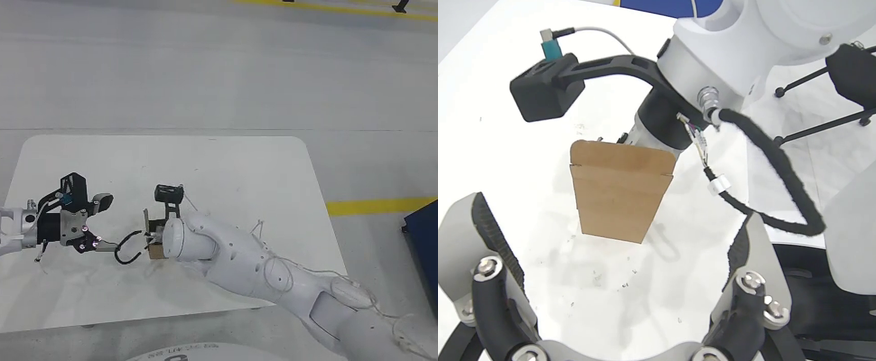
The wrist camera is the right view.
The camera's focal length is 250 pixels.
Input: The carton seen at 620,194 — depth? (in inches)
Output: Approximately 8.5 in.
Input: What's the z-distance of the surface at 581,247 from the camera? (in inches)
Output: Approximately 11.7 in.
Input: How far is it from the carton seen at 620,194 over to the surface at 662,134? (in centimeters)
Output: Approximately 6.3 cm.
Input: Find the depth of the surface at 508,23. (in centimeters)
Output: Approximately 51.7 cm.
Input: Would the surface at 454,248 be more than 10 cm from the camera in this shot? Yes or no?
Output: No.
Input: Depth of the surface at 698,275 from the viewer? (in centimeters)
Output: Approximately 31.4 cm.
